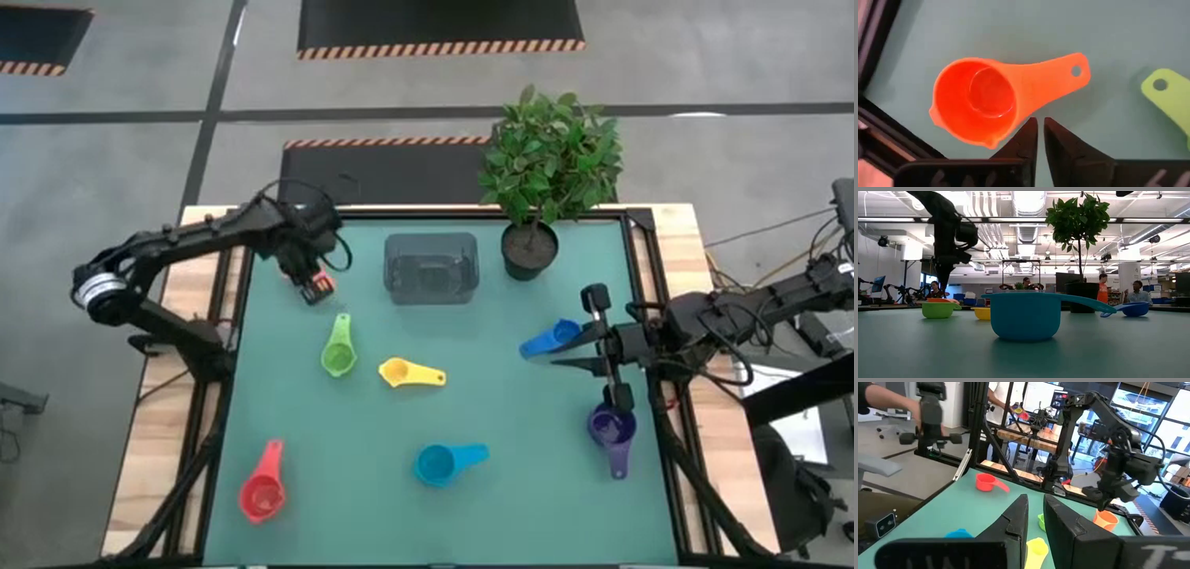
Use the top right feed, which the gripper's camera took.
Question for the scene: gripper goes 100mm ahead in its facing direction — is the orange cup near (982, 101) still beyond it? no
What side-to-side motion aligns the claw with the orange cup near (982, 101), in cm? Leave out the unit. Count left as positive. 5.6
